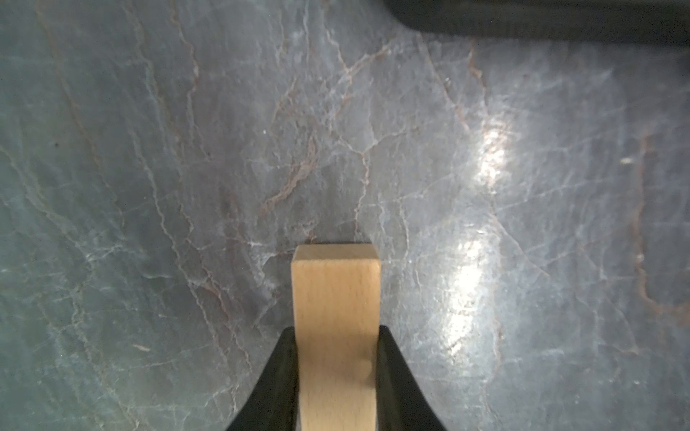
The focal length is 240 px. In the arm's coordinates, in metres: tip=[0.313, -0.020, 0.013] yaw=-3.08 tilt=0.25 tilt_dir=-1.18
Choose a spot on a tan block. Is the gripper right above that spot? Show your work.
Tan block: at (338, 336)
Going straight down, the gripper lands at: (340, 346)
Error right in the image ~ 0.000 m
Error up in the image ~ 0.013 m
Image right, in the arm's axes = (cos(yaw), sin(yaw)) = (cos(-3.08), sin(-3.08)) = (-0.998, -0.062)
Image up, in the arm's axes = (-sin(yaw), cos(yaw)) = (0.062, -0.998)
Move = error right * image right + error up * image up = 0.000 * (-0.998, -0.062) + 0.013 * (0.062, -0.998) = (0.001, -0.013) m
Target = tip + move = (0.313, -0.020) + (0.001, -0.013) = (0.314, -0.033) m
Distance to move = sqrt(0.001**2 + (-0.013)**2) = 0.013 m
Lined up (within 0.02 m)? 0.013 < 0.02, so yes
